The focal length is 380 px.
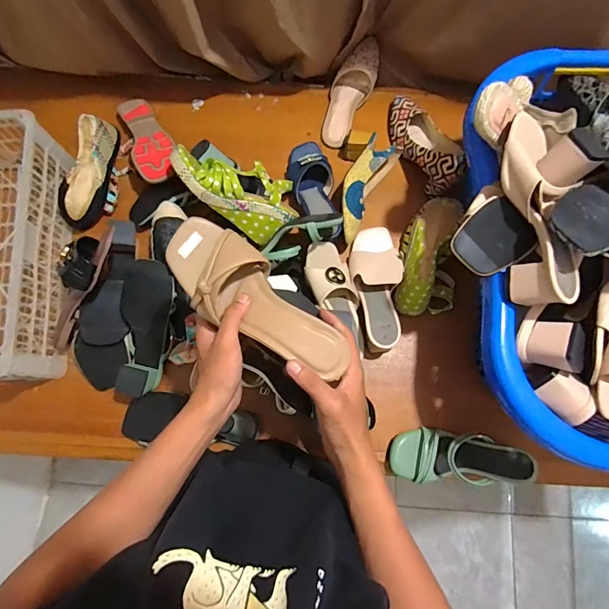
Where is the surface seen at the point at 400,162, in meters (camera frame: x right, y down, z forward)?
(0.191, -0.285, 0.771)

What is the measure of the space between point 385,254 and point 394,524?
46.2cm

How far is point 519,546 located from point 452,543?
0.236 metres

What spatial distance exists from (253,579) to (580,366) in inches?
16.81

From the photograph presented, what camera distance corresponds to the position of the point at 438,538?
1329 mm

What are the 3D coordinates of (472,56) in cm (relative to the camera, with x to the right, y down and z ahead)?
(31.9, -47.1, 73.1)

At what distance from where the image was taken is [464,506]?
1.270m

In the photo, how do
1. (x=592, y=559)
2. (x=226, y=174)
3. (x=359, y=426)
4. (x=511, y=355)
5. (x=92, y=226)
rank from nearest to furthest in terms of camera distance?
(x=359, y=426)
(x=511, y=355)
(x=226, y=174)
(x=92, y=226)
(x=592, y=559)

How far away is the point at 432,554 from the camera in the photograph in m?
1.310

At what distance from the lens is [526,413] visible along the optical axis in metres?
0.475

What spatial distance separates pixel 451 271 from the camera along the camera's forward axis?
0.719 meters

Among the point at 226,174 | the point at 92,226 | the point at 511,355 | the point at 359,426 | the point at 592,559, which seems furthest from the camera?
the point at 592,559

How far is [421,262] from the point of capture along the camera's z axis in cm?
65.2

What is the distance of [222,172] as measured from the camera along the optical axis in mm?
647

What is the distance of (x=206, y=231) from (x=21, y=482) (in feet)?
4.048

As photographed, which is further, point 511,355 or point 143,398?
point 143,398

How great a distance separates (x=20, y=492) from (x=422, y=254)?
4.471 ft

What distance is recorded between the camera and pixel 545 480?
62.6 cm

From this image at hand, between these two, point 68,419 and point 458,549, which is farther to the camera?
point 458,549

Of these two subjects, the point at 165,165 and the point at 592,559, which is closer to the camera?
the point at 165,165

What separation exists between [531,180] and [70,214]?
749 millimetres

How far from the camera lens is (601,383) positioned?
0.464 meters

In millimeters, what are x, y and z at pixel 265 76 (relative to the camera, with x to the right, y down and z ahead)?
(-82, -487, 824)
